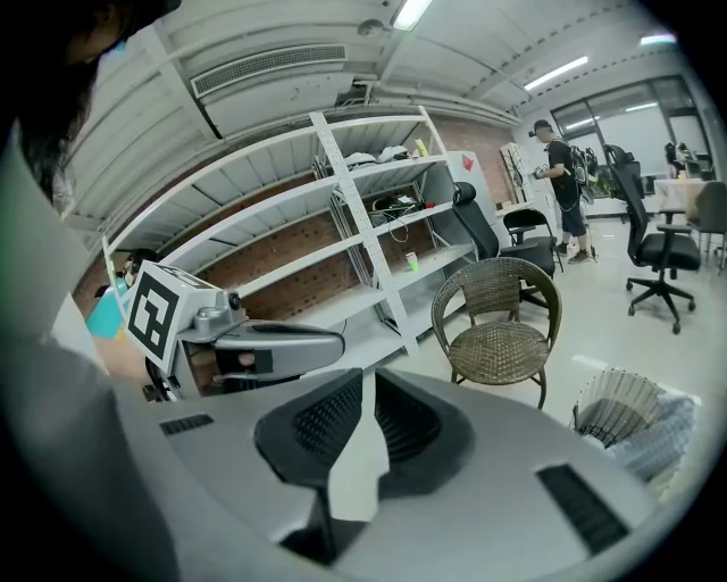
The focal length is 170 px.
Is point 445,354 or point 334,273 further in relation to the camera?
point 334,273

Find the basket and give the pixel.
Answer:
(618, 409)

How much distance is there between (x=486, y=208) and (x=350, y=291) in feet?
5.463

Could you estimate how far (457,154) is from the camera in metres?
1.324

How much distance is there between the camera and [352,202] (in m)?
1.051

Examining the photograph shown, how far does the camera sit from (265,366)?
0.364 feet

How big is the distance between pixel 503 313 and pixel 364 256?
1466 millimetres

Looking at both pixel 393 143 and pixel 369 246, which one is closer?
pixel 369 246

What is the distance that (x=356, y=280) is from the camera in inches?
70.83

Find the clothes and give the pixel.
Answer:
[671, 438]

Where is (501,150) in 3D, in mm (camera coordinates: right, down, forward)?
(2607, -2704, 2325)

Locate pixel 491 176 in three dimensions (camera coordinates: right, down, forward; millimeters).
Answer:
(2164, -1968, 2353)

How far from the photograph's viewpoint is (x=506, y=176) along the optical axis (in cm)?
250.0

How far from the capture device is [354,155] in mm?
1086

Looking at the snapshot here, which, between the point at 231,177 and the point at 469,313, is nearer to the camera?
the point at 469,313

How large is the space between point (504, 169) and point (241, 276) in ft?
15.279

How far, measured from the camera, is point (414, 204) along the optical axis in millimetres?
1214

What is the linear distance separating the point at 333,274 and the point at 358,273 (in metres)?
0.257

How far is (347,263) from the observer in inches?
69.00
